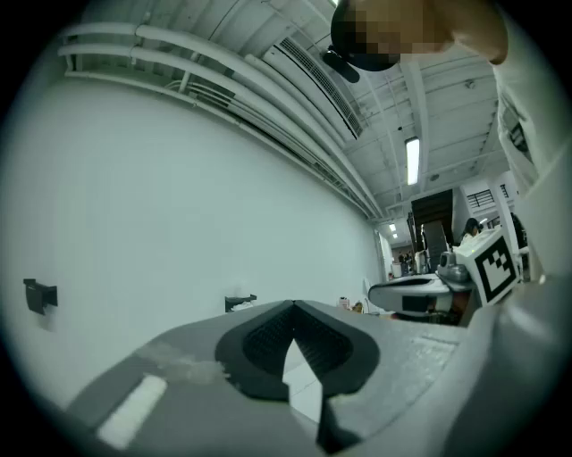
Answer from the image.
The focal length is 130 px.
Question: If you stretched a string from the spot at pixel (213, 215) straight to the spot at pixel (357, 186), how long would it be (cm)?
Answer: 223.5

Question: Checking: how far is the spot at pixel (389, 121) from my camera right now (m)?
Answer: 1.197

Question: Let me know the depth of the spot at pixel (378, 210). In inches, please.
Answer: 109.8

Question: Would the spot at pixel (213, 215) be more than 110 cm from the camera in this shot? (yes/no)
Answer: no

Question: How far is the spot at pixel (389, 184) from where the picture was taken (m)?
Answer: 2.317

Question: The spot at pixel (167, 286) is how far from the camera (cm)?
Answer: 51.6

